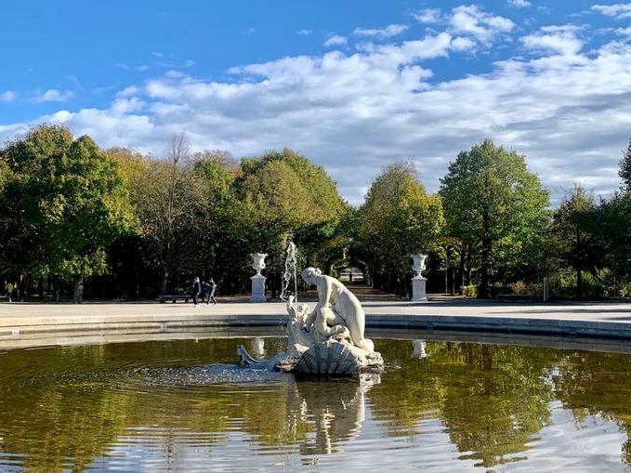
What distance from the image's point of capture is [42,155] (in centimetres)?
4013

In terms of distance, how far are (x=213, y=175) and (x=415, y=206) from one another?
17.5m

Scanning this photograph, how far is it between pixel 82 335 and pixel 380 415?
555 inches

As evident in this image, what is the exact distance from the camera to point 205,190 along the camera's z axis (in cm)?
4399

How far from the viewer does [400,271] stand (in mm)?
42112

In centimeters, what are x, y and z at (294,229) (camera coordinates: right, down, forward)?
(-125, -43, 4219)

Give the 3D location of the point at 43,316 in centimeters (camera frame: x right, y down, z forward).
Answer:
(-875, 257, 2324)

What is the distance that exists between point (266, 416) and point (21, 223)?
32013 millimetres

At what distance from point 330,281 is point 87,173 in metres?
26.7

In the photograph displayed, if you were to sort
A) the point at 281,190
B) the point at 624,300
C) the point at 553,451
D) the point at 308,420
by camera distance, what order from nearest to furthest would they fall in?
the point at 553,451
the point at 308,420
the point at 624,300
the point at 281,190

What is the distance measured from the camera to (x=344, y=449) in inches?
306

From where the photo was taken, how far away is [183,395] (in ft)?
36.0

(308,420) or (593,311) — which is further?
(593,311)

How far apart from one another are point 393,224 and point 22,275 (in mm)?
22914

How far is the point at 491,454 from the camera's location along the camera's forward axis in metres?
7.39

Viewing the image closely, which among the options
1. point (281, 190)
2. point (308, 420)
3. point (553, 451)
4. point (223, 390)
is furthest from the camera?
point (281, 190)

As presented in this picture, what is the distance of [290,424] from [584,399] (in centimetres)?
443

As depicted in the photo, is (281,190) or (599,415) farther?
(281,190)

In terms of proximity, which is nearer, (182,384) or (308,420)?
(308,420)

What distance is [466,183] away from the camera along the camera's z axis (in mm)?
41853

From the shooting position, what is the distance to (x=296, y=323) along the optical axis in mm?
13696

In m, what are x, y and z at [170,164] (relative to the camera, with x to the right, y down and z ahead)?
(-8.58, -4.29, 42.77)

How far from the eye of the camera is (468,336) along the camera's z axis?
2035cm
